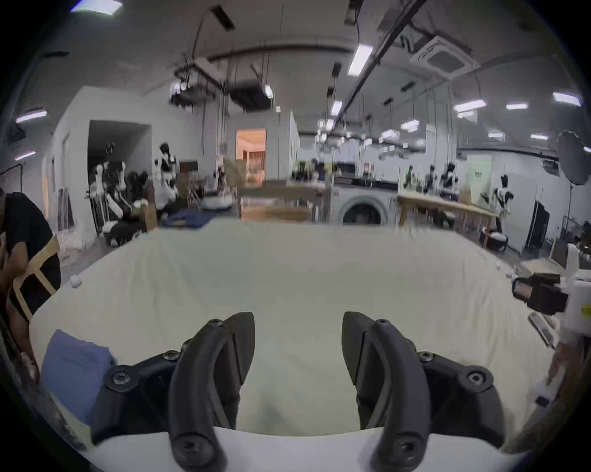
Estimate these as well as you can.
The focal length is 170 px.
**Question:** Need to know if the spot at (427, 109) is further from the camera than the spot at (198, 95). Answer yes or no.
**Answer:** Yes

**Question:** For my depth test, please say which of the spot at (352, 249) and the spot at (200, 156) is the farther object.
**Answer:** The spot at (200, 156)

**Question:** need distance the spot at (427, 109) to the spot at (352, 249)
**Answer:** About 7.87 meters

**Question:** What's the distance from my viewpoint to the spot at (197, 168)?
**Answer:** About 4.73 meters

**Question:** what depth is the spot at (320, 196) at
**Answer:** About 1.56 meters

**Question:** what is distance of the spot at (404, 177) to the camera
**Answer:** About 5.85 meters

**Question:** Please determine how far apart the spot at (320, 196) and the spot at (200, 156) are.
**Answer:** About 5.48 meters

